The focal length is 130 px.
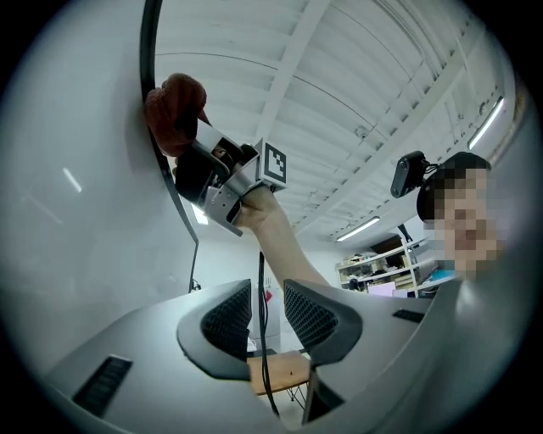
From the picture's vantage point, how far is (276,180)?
195 millimetres

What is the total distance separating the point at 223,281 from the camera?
2.220 m

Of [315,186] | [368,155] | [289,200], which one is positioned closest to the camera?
[368,155]

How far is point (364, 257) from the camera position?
2.723m

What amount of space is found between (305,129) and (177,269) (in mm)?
1446

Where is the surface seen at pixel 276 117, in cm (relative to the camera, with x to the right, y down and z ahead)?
(7.7, -90.8, 104.3)

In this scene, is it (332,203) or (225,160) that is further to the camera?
(332,203)

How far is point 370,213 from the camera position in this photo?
2633 mm

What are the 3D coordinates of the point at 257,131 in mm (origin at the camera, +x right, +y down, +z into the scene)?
(-98, -765, 1080)

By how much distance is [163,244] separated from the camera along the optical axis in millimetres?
186

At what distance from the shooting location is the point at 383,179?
1684 mm

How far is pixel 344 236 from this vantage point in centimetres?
275.0

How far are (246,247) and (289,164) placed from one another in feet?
6.554

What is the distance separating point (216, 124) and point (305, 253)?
122.48 inches

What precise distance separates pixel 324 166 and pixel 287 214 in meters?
1.268

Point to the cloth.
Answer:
(173, 110)

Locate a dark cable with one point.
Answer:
(264, 360)

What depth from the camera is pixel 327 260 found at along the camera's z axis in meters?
3.241
